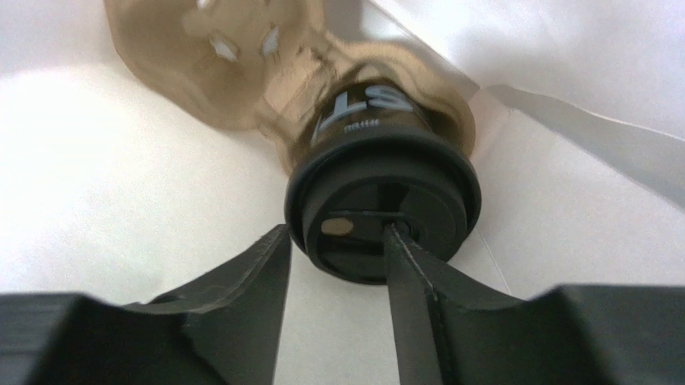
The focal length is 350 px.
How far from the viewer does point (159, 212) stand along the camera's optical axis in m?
0.311

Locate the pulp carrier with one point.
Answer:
(218, 72)

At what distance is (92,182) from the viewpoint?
301 millimetres

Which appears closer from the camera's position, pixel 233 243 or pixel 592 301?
pixel 592 301

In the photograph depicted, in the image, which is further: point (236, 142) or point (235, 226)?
point (235, 226)

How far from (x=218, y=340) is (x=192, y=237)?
0.282 metres

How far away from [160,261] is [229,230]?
7.0cm

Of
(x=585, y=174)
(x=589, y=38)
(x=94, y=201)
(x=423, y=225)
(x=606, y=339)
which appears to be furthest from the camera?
(x=94, y=201)

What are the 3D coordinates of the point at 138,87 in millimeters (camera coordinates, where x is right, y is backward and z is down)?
(-148, -254, -77)

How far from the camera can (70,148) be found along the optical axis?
287mm

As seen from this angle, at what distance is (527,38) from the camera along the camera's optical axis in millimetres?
215

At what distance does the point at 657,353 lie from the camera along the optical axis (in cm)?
3.0

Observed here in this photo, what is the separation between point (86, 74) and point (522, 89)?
1.021 ft

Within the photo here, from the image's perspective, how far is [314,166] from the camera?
0.145m

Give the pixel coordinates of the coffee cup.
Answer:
(370, 113)

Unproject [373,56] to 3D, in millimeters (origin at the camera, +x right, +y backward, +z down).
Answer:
(18, -178, -69)

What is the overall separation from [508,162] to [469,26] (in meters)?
0.103

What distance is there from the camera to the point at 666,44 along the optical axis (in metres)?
0.210

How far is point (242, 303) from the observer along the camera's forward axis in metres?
0.077
